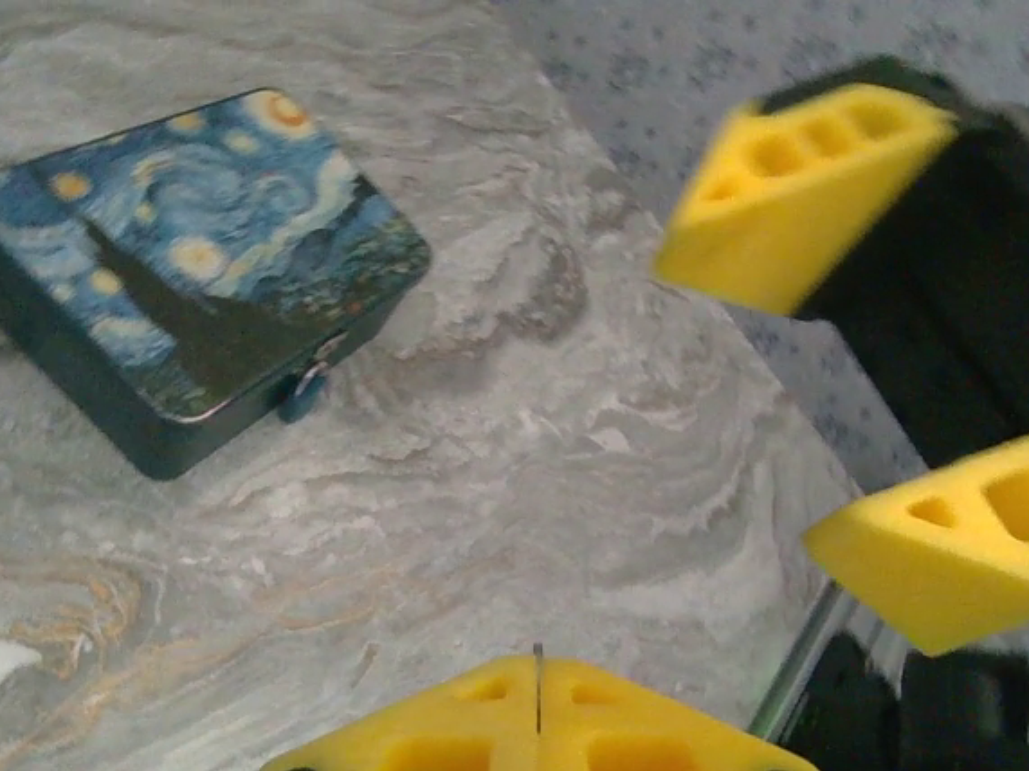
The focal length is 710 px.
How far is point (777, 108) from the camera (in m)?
0.144
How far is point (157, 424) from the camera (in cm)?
28.1
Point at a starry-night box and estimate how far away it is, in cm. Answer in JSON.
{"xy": [184, 265], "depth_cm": 30.4}
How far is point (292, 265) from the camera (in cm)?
33.4
